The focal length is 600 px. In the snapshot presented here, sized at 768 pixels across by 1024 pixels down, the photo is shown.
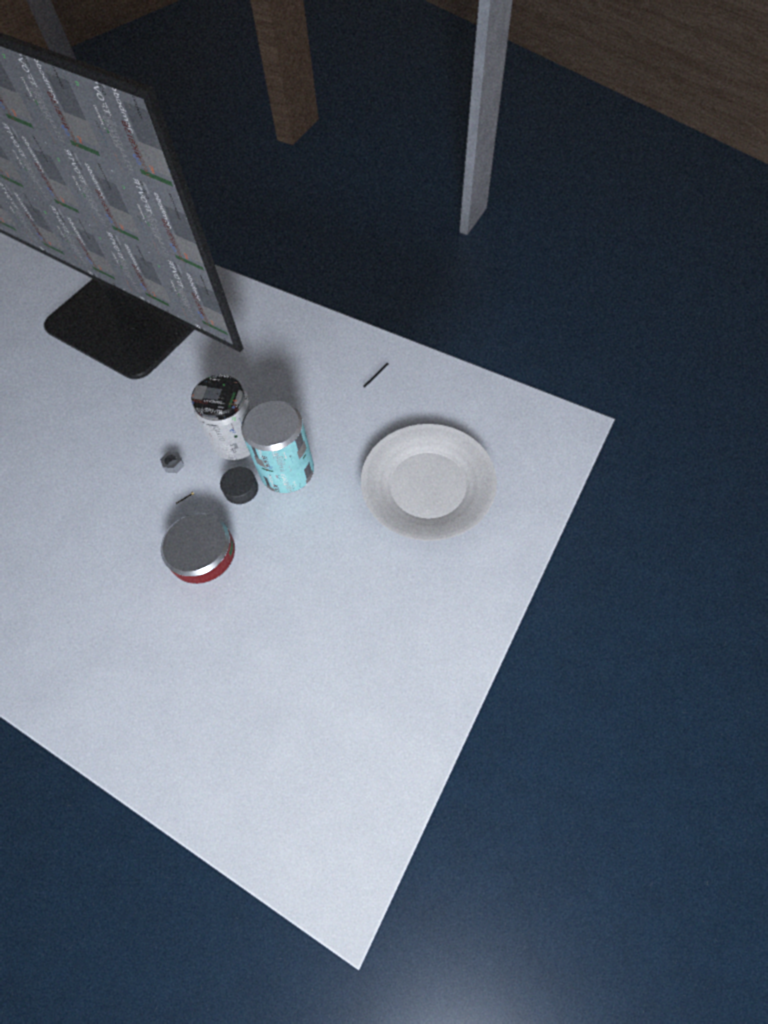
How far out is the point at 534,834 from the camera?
1.42m

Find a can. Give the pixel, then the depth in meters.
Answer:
(278, 446), 0.702 meters

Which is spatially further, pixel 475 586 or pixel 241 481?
pixel 241 481

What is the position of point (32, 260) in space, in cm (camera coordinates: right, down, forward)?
(-60.7, -43.4, 103.3)

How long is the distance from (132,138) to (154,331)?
37.4 cm

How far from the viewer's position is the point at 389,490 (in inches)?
31.02

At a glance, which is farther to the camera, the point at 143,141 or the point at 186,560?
the point at 186,560

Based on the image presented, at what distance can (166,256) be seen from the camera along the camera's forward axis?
2.365ft

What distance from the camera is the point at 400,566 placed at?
2.436ft

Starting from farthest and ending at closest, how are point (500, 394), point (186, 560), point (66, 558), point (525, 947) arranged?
1. point (525, 947)
2. point (500, 394)
3. point (66, 558)
4. point (186, 560)

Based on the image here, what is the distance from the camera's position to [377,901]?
0.58 m

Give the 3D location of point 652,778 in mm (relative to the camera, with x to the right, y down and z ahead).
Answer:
(658, 653, 1466)

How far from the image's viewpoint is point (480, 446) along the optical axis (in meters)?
0.80

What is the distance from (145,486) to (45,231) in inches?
15.77

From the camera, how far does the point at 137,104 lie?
1.777ft

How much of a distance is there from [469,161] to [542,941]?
2360mm

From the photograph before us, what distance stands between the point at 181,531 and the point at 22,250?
0.69 metres

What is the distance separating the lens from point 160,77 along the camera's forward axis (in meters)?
3.05

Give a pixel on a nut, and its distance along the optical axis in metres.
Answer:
(170,458), 0.824 metres
